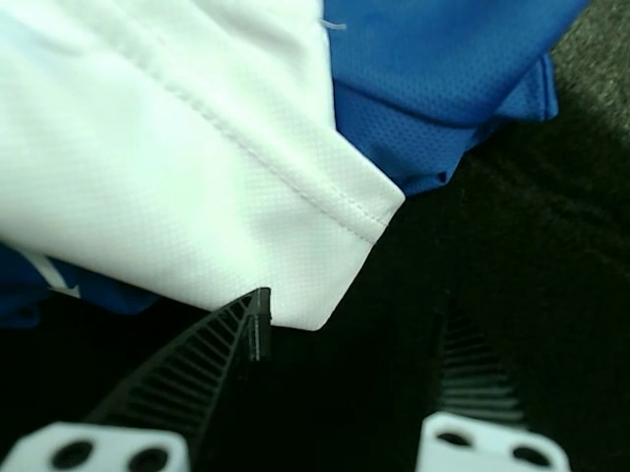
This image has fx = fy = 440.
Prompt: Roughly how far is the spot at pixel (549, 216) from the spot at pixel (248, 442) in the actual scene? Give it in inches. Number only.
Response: 4.8

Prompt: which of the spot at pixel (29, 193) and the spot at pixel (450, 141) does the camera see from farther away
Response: spot at pixel (450, 141)

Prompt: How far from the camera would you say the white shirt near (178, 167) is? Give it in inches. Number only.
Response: 3.7

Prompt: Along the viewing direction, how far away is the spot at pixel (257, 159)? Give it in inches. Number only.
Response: 4.0

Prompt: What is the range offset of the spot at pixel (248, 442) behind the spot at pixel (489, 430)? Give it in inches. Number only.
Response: 3.0

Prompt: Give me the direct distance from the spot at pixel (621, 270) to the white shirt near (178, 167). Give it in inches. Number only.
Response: 5.3

